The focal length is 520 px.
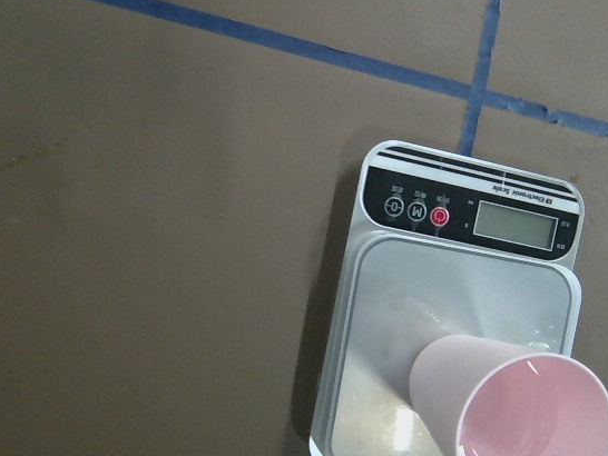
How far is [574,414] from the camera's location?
0.26 m

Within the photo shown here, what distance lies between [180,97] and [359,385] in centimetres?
20.2

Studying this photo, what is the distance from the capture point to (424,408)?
26.8 cm

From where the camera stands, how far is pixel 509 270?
316 mm

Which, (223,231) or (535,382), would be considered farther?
(223,231)

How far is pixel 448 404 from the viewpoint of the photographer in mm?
239

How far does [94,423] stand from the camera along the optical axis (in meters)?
0.31

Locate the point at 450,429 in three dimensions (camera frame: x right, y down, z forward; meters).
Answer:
(0.065, 0.090, 0.228)

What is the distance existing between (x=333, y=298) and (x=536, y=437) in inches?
5.42

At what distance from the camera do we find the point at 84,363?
1.013 feet

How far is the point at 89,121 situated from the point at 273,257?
5.34 inches

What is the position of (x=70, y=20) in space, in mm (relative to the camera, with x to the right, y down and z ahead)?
(-135, -121, 303)

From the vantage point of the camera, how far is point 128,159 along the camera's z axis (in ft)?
1.02

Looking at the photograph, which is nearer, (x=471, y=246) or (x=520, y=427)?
(x=520, y=427)

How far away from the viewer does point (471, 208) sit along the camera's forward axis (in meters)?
0.33

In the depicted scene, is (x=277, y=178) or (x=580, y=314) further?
(x=580, y=314)

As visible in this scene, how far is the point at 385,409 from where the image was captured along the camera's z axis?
0.31 m

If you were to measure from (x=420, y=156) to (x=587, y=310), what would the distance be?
167 millimetres

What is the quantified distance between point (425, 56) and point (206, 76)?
0.14 metres

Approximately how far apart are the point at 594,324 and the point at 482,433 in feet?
0.42

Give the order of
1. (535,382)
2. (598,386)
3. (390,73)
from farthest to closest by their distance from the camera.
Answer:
(390,73), (535,382), (598,386)

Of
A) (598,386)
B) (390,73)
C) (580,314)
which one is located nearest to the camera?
(598,386)

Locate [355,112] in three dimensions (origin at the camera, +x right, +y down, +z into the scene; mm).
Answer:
(33, -73, 330)
